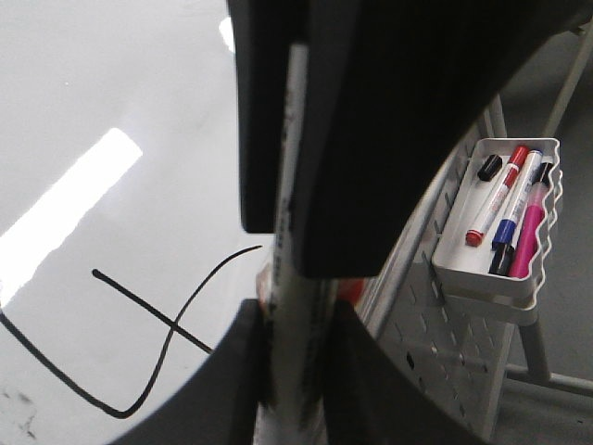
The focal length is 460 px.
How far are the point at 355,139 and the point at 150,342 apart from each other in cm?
17.2

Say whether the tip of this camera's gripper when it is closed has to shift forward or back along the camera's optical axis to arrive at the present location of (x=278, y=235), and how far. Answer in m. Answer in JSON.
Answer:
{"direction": "back", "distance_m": 0.020}

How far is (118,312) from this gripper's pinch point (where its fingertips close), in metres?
0.128

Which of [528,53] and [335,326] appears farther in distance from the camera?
[335,326]

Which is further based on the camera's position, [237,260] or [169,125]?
[169,125]

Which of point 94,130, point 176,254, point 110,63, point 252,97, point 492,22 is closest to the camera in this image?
point 492,22

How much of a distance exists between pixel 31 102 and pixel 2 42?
0.048m

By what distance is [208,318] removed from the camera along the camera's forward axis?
0.731ft

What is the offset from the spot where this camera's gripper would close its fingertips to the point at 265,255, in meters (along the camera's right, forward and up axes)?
(-0.017, 0.131, 0.005)

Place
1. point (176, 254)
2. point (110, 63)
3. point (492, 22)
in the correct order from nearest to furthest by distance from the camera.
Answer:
point (492, 22), point (176, 254), point (110, 63)

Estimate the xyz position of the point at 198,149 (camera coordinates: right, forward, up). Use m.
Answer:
(-0.058, 0.270, 0.032)

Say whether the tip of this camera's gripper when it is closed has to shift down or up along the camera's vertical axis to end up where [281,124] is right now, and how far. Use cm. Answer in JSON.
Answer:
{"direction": "up", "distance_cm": 4.9}

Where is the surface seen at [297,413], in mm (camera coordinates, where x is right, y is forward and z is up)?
(0, 110, -50)

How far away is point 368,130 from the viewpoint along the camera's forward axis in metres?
0.075

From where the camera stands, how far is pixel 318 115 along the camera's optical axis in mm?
77

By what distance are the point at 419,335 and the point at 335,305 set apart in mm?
352

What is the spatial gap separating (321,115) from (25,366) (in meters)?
0.184

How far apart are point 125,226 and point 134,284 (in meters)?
0.031

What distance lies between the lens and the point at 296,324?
101 millimetres

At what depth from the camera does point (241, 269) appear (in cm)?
24.0

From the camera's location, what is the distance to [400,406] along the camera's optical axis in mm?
71

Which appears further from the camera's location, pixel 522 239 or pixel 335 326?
pixel 522 239

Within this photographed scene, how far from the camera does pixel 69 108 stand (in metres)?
0.259

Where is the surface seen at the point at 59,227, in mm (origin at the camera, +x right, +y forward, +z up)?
(-116, 225, -11)

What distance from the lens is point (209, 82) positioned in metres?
0.299

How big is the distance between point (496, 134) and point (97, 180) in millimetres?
493

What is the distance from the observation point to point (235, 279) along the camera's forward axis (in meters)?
0.237
